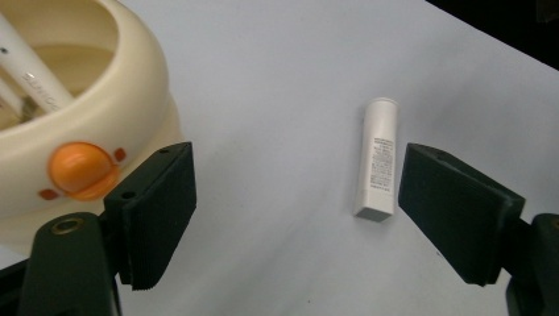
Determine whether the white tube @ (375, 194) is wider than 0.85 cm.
Yes.
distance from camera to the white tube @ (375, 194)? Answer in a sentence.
The white tube @ (375, 194) is at a depth of 17.4 cm.
